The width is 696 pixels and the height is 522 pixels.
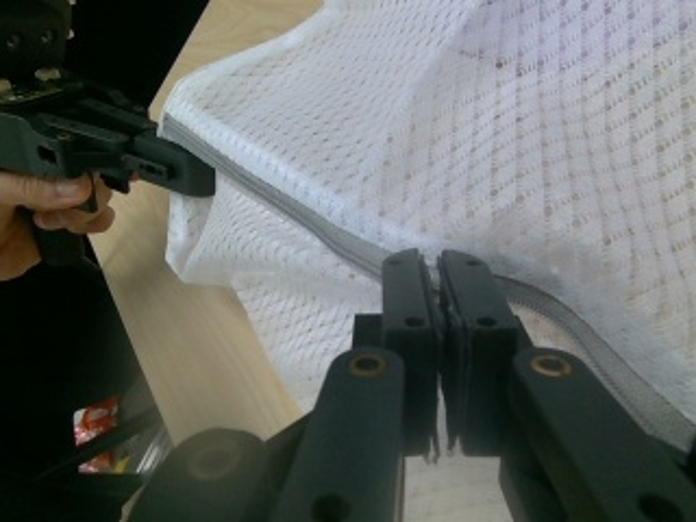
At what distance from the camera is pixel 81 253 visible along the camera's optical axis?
10.99 inches

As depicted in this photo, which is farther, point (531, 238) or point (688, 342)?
point (531, 238)

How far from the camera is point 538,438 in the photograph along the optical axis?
5.8 cm

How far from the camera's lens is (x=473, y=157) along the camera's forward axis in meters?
0.158

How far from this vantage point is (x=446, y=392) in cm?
8.3

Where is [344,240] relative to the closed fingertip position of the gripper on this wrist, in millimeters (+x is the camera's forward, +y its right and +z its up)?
(36, -19, 13)

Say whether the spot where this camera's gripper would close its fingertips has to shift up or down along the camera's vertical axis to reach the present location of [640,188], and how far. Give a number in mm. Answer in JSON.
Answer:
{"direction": "up", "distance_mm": 28}

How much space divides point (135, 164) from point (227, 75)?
5.3 centimetres

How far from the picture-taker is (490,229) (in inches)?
5.11

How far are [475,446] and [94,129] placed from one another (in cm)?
19.4

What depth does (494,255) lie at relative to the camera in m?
0.126

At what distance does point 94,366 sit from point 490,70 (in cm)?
145.0

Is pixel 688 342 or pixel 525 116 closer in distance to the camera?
pixel 688 342

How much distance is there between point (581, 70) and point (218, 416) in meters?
0.226

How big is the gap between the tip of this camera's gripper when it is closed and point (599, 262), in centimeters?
4.4

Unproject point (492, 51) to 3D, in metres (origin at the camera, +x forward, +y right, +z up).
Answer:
(0.180, 0.057, 0.082)

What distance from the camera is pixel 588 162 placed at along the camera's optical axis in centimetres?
14.3

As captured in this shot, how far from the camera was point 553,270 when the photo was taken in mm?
115

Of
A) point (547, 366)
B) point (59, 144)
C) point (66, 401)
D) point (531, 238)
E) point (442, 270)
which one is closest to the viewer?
point (547, 366)

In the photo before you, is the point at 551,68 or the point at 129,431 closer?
the point at 551,68

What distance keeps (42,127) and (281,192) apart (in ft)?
0.346

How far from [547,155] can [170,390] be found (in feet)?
0.811

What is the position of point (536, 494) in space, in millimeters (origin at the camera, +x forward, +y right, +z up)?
(62, 26, -32)

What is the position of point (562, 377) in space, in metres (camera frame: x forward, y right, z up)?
(0.063, 0.030, -0.016)

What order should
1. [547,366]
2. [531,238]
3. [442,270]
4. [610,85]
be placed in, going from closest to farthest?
[547,366] < [442,270] < [531,238] < [610,85]

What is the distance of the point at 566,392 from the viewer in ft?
0.195

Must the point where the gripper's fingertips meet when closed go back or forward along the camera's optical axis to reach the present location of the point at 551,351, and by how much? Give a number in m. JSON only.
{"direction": "back", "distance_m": 0.042}
